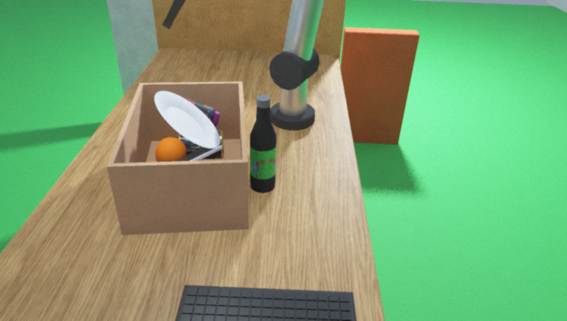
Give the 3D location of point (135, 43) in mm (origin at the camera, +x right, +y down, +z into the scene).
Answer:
(-770, -610, 2357)

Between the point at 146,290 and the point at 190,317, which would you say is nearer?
the point at 190,317

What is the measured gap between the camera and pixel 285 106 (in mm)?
1309

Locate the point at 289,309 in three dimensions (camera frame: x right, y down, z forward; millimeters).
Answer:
(10, 253, 772)

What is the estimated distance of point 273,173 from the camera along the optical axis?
104.7 centimetres

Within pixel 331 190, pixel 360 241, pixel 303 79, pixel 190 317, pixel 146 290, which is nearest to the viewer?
pixel 190 317

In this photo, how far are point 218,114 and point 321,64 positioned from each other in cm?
76.6

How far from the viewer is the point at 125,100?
144.5 centimetres

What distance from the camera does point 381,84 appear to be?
7.532ft

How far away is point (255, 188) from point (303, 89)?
0.369 m

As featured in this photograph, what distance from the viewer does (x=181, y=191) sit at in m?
0.886

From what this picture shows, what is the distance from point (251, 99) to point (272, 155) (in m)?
0.508

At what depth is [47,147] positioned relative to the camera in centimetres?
235.5

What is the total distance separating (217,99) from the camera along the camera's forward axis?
118.9 cm

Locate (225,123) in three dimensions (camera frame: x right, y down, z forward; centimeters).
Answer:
(-15.7, -10.1, 123.0)

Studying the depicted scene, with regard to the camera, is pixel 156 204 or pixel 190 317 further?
pixel 156 204

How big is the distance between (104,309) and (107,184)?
374mm

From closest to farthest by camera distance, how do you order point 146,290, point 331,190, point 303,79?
point 146,290 < point 331,190 < point 303,79

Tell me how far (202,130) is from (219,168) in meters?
0.203

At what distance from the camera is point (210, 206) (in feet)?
2.998

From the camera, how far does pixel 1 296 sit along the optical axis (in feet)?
2.600

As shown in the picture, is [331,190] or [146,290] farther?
[331,190]

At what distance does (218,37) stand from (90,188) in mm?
974
